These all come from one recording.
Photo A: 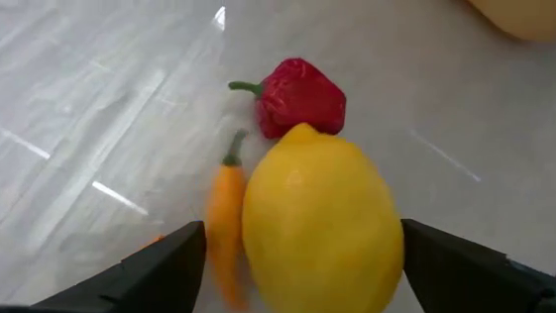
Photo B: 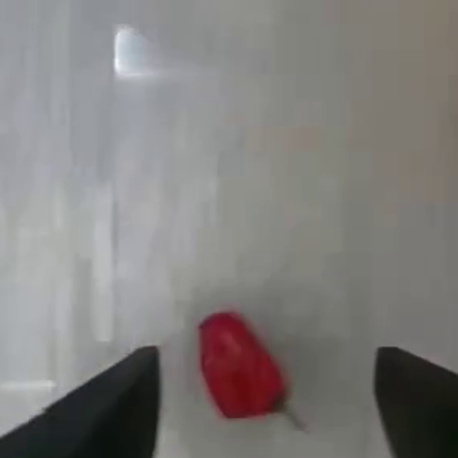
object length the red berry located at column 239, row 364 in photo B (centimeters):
4
